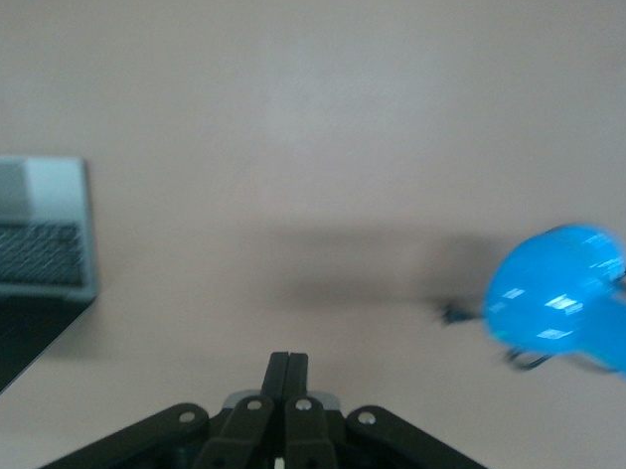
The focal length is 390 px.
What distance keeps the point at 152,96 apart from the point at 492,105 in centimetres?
45.5

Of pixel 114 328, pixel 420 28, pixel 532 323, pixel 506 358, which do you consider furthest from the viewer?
pixel 114 328

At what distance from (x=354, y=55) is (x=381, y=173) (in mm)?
157

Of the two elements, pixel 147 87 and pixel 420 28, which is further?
pixel 147 87

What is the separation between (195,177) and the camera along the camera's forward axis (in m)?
0.546

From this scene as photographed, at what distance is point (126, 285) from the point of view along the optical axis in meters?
0.590

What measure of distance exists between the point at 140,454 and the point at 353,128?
1.560 feet

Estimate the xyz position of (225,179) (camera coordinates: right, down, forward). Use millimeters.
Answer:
(-124, -78, 544)

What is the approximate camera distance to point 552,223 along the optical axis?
0.524 metres

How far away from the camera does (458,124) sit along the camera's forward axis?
50.6cm

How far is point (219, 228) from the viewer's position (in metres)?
0.560

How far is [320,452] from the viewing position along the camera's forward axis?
3.55 inches

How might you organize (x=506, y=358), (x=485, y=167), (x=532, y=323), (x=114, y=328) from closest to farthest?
(x=532, y=323), (x=485, y=167), (x=506, y=358), (x=114, y=328)

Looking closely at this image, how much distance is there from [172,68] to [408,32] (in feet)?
1.029

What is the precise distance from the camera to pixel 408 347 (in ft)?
1.901

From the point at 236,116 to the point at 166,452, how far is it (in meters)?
0.481

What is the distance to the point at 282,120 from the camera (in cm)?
52.1

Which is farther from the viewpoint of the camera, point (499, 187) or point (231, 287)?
point (231, 287)

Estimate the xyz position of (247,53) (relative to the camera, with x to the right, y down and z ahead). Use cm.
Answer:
(-8.5, -23.8, 50.5)

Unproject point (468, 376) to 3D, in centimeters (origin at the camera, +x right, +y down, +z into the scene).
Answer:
(23.8, 21.7, 58.3)

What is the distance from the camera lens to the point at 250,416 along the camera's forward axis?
0.118m

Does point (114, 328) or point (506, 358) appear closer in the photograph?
point (506, 358)

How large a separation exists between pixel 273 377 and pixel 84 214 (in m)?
0.536
